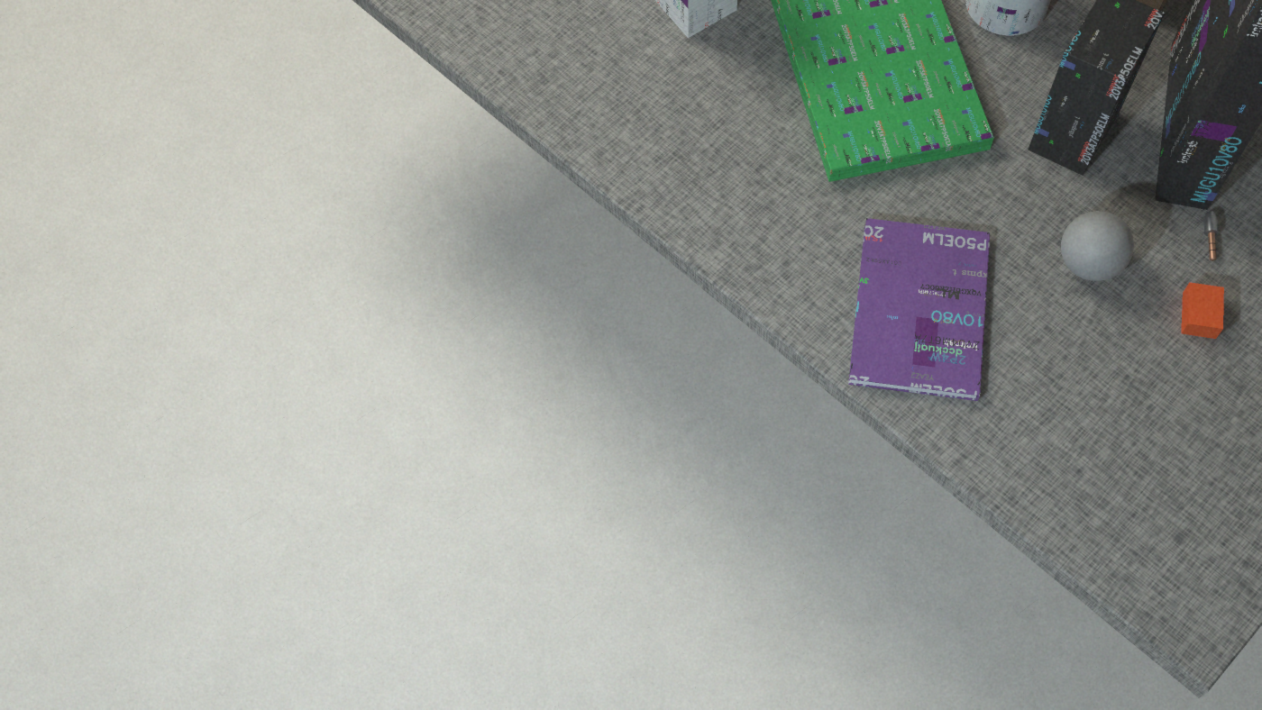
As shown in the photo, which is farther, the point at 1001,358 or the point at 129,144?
the point at 129,144

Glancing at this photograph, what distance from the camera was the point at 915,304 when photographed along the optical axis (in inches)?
55.29

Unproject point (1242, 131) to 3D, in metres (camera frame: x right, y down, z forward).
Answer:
(0.556, -0.203, 1.332)

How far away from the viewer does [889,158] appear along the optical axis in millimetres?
1464

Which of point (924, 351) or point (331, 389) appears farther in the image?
point (331, 389)

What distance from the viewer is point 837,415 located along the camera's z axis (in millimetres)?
2077

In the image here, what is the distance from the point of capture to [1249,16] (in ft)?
4.00

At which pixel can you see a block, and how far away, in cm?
(1202, 310), 138.2 cm

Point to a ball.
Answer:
[1097, 246]

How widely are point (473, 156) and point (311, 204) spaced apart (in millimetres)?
260

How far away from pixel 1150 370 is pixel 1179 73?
1.030ft

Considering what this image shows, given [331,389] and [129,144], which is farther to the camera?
[129,144]

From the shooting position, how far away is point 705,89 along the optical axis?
1536 millimetres

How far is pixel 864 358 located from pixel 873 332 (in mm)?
30

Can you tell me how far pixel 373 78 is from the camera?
2357 mm

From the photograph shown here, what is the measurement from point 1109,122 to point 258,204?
133.3 centimetres

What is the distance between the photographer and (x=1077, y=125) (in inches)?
55.77

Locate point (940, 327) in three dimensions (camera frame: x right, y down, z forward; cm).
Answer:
(29.4, -2.6, 139.3)

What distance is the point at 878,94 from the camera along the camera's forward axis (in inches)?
58.94
